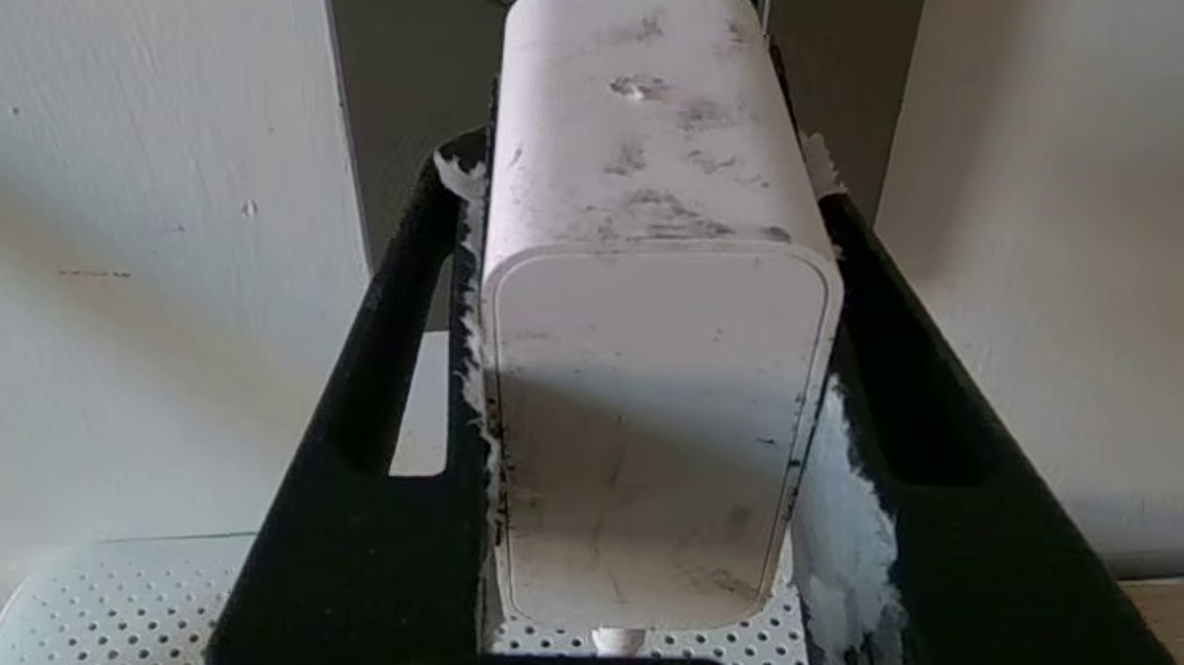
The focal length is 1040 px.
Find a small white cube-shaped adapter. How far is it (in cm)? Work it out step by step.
Location: (665, 289)
Endpoints: (481, 305), (840, 305)
Size in the image = 840 − 481 = 359 px
Real size ≈ 3.0 cm
Distance from the camera = focal length × real size ÷ size in the image = 1040 × 3.0 ÷ 359 = 8.7 cm
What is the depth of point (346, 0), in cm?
14.5
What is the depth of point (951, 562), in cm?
7.4
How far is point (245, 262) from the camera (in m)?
0.184
